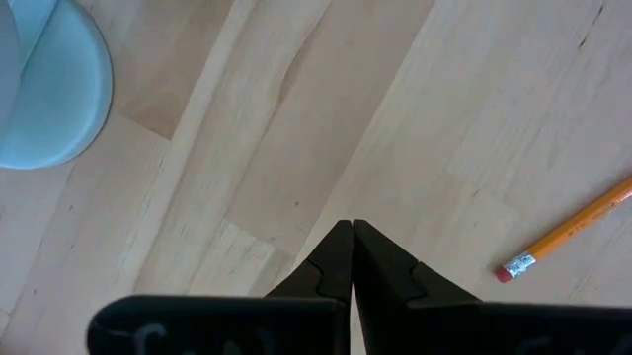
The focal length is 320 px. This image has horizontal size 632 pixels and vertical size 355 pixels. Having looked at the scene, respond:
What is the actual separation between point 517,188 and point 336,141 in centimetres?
9.9

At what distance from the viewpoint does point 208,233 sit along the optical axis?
180 mm

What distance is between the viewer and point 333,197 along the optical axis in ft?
0.570

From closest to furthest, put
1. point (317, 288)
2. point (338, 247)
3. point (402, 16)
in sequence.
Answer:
1. point (317, 288)
2. point (338, 247)
3. point (402, 16)

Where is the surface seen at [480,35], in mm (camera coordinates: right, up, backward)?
(82, 74, -161)

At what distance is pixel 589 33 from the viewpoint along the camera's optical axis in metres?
0.158

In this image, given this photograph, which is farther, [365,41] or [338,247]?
[365,41]

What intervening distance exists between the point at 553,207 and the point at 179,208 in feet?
0.666

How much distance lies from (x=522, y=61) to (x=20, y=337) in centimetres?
32.7

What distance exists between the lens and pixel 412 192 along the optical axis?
17.1cm

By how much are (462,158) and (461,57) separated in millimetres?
52

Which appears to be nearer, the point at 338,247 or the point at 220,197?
the point at 338,247

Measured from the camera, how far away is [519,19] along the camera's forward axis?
0.160m

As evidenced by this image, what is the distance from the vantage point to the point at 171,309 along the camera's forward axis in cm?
3.5

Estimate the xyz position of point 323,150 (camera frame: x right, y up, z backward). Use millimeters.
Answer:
(2, 16, -172)

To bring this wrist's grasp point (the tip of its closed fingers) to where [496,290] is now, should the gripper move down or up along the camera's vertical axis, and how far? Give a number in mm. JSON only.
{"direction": "down", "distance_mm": 41}

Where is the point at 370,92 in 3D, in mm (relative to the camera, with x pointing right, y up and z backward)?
(27, 47, -167)

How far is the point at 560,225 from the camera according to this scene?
168 millimetres

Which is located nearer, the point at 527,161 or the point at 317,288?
the point at 317,288

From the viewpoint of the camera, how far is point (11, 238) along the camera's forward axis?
0.616ft

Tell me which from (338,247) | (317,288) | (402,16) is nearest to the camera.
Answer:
(317,288)

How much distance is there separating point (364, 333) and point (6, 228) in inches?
8.74

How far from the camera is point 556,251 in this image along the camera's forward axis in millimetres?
169

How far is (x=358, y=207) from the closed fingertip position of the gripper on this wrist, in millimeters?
65

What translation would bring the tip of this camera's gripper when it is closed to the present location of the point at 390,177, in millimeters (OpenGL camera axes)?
(28, 21, -61)

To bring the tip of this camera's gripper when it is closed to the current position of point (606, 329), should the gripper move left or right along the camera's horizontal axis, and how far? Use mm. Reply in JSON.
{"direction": "right", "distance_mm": 22}

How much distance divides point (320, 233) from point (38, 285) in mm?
173
